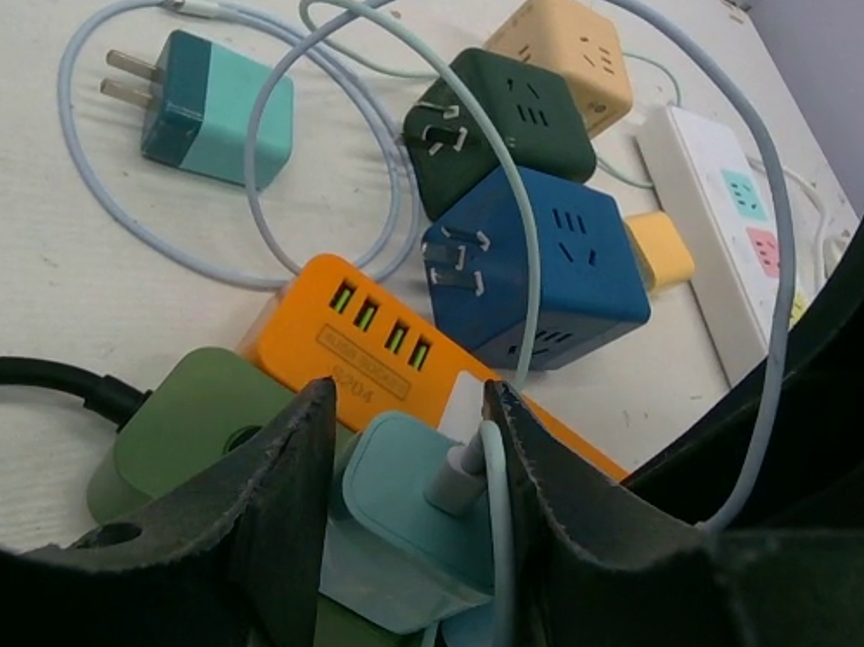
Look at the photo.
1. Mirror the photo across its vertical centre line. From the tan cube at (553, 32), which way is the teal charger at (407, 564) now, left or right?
Right
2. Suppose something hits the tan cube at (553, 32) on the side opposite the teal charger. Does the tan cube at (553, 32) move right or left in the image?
Left
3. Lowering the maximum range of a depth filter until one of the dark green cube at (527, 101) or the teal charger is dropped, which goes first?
The dark green cube
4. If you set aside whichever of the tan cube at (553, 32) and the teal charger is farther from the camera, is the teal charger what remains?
Yes
